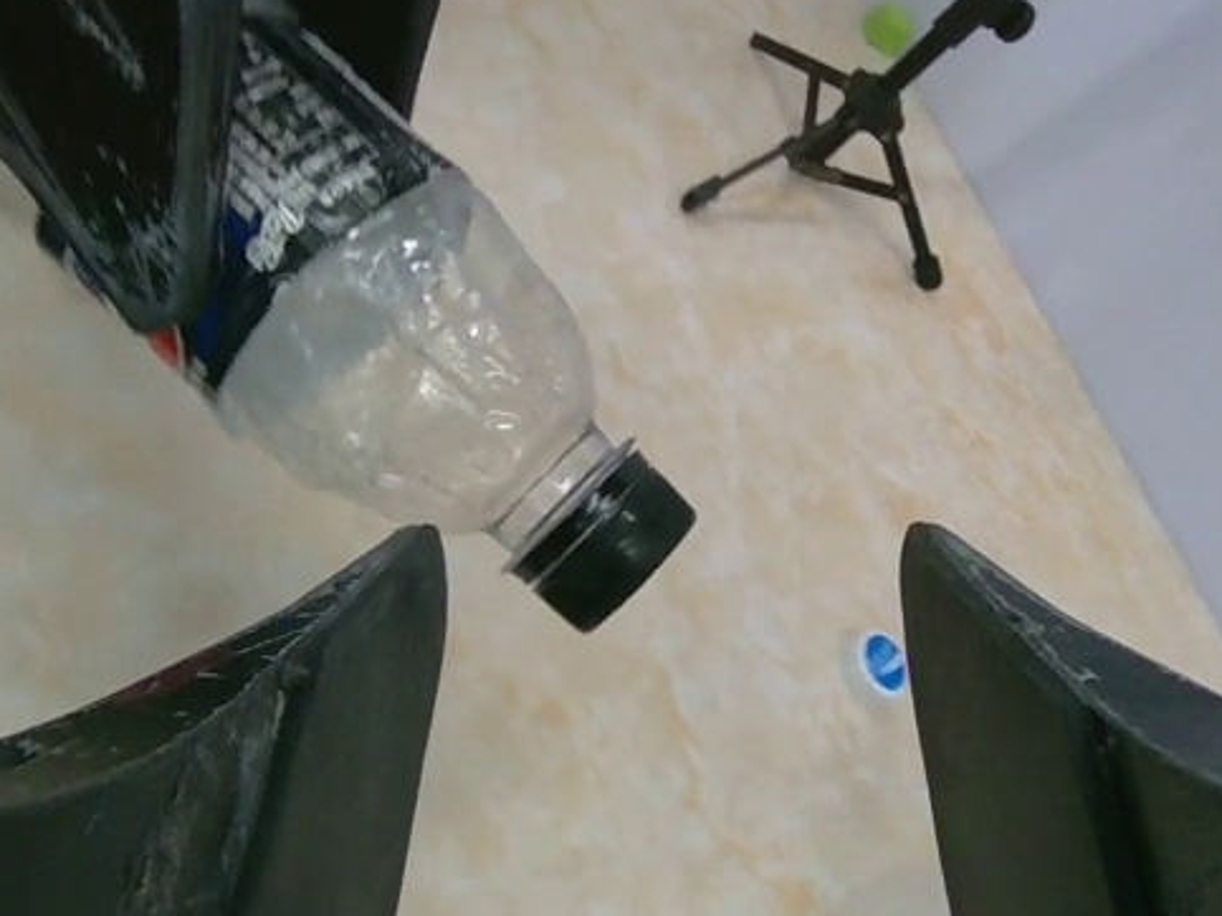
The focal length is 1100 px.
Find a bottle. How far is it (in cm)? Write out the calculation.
Position in the image: (385, 358)
Edges: (226, 185), (641, 585)
Apparent size = √((641 - 226)² + (585 - 185)²) = 576 px
True size ≈ 8.8 cm
Depth = focal length · true size / apparent size = 1100 · 8.8 / 576 = 16.8 cm
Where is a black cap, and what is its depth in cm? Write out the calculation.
Position in the image: (603, 547)
Edges: (548, 603), (668, 483)
Apparent size = √((668 - 548)² + (603 - 483)²) = 170 px
True size ≈ 2.8 cm
Depth = focal length · true size / apparent size = 1100 · 2.8 / 170 = 18.1 cm
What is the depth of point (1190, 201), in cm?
68.3
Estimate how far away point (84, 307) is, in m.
0.332
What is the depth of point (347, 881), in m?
0.105
